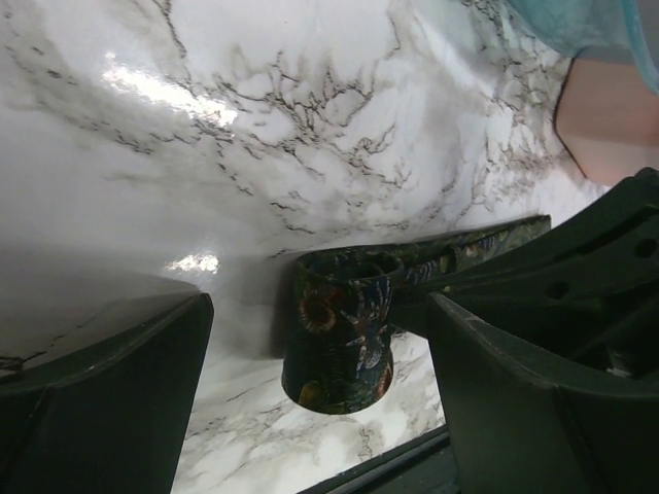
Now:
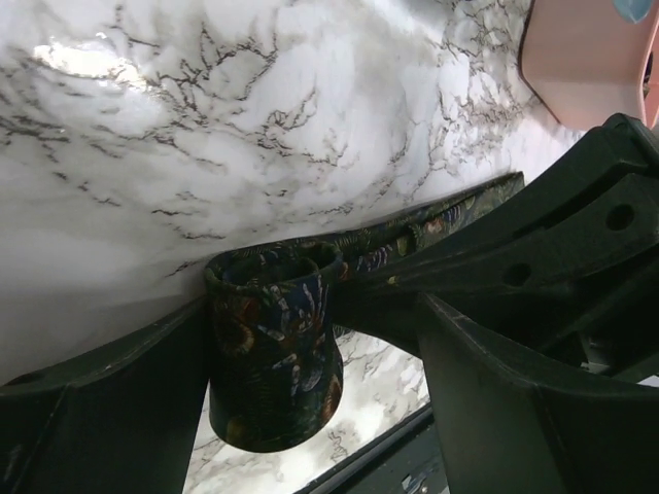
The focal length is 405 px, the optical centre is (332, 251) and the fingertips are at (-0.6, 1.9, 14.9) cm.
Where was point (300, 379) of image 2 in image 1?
[365, 357]
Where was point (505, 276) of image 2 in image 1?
[546, 291]
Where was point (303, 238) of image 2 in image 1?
[367, 246]
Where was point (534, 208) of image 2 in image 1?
[573, 238]
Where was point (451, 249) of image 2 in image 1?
[499, 267]
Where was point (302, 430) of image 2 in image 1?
[360, 400]
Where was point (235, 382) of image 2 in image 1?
[314, 354]
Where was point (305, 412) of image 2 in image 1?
[365, 385]
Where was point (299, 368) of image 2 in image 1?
[365, 349]
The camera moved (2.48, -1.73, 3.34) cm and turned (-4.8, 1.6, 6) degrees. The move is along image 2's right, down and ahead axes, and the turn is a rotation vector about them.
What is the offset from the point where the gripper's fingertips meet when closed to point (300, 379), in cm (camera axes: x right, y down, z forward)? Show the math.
In image 1: (365, 357)
Lens distortion: small
With the camera's turn undone = (365, 357) rotated by (4.8, -1.6, -6) degrees = (362, 318)
Shift in x = 362 - 300 = 62 px
Pixels from centre = 362 - 332 = 30 px
Depth = (focal length * move right - pixels from centre * move ahead) / shift = (405 * 2.48 - 30 * 3.34) / 62 = (1004.4 - 100.2) / 62 = 904.2 / 62 = 14.6 cm
Right of the camera = (x - centre x) * depth / focal length = (300 - 332) * 14.6 / 405 = -1.2 cm
Down from the camera = (y - centre y) * depth / focal length = (379 - 251) * 14.6 / 405 = 4.6 cm
From the fingertips = (right, down, depth) - fingertips = (-1.2, 4.6, 14.6) - (-0.6, 1.9, 14.9) = (-0.6, 2.7, -0.3) cm
Between the fingers? maybe
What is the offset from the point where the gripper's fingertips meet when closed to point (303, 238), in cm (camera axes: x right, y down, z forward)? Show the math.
In image 1: (367, 246)
Lens distortion: small
With the camera's turn undone = (367, 246) rotated by (4.8, -1.6, -6) degrees = (353, 209)
Shift in x = 353 - 303 = 50 px
Pixels from centre = 353 - 332 = 21 px
Depth = (focal length * move right - pixels from centre * move ahead) / shift = (405 * 2.48 - 21 * 3.34) / 50 = (1004.4 - 70.14) / 50 = 934.26 / 50 = 18.7 cm
Right of the camera = (x - centre x) * depth / focal length = (303 - 332) * 18.7 / 405 = -1.3 cm
Down from the camera = (y - centre y) * depth / focal length = (238 - 251) * 18.7 / 405 = -0.6 cm
From the fingertips = (right, down, depth) - fingertips = (-1.3, -0.6, 18.7) - (-0.6, 1.9, 14.9) = (-0.7, -2.5, 3.8) cm
Between the fingers? no
